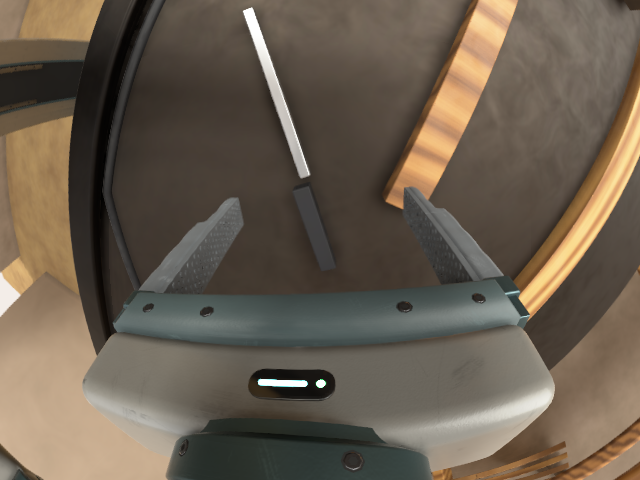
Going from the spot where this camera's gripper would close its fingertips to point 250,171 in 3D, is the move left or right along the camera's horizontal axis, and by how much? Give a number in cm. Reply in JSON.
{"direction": "left", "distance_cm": 8.9}

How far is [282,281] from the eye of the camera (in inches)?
16.04

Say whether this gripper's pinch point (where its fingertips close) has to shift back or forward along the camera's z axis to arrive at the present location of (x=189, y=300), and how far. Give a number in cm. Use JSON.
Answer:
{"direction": "back", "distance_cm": 12.6}

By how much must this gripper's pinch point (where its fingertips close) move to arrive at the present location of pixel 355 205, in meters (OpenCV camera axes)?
(0.045, -0.018, 0.138)

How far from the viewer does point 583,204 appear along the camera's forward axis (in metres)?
0.290

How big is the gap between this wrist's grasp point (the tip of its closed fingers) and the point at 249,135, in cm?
16.5

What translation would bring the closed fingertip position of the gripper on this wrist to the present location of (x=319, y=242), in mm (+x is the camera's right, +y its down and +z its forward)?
(-1, 30, 139)

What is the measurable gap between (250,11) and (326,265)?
33.6 cm

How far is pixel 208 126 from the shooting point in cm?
29.8

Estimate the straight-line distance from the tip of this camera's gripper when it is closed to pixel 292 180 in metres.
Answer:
0.138

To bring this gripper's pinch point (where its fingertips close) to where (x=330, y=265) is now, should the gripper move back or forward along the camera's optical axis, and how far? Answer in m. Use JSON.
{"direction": "forward", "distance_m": 0.155}

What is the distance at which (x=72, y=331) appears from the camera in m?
1.295

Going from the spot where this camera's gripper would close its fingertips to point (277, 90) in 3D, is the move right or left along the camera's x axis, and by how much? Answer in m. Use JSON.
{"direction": "left", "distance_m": 0.048}

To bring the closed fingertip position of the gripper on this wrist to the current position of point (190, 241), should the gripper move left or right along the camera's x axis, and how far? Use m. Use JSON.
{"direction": "left", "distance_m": 0.075}

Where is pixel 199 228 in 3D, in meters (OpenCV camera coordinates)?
(-0.075, -0.007, 0.156)

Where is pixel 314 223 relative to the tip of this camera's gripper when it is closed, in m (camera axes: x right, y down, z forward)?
(-0.008, 0.006, 0.127)

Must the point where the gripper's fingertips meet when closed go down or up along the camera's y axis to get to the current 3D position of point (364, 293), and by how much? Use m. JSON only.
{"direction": "down", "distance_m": 0.043}

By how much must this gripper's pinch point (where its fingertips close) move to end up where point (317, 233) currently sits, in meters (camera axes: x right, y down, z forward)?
(-0.004, 0.019, 0.133)
